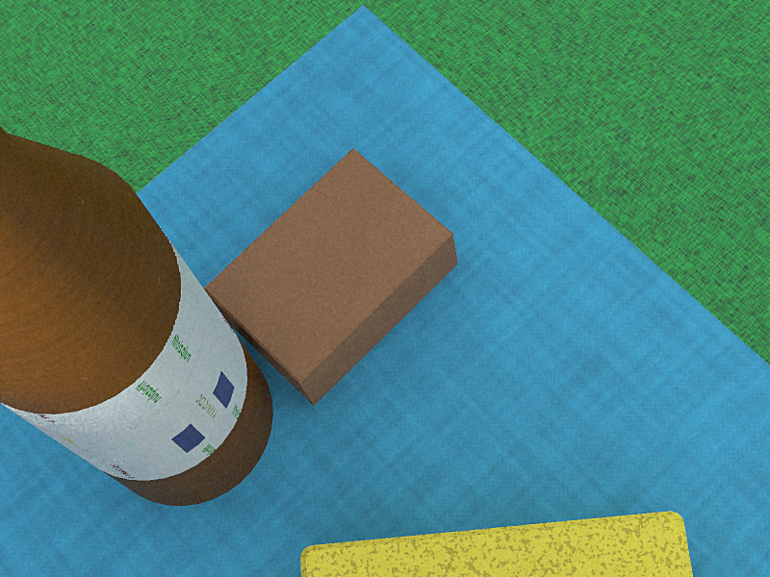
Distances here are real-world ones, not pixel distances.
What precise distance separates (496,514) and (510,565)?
3.6 centimetres

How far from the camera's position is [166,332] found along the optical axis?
0.984 ft

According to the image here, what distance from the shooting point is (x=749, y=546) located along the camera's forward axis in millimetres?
379

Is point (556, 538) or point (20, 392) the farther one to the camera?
point (556, 538)

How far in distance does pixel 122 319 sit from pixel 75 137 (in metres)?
1.064

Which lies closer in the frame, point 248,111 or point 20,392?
point 20,392

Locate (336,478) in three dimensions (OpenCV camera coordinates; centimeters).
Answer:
(-1.6, 6.3, 40.2)

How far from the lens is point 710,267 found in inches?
45.61

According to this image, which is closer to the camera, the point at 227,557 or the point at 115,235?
the point at 115,235

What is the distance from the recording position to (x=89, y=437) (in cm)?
31.9

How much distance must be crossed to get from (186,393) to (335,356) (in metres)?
0.077

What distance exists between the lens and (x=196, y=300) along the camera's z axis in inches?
12.68

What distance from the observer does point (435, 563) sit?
1.178ft

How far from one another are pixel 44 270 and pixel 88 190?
0.89 inches

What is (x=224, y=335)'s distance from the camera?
35.1 centimetres

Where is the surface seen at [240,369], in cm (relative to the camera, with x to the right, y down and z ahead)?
(-4.3, 2.4, 36.7)

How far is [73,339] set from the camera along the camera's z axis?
0.889 ft
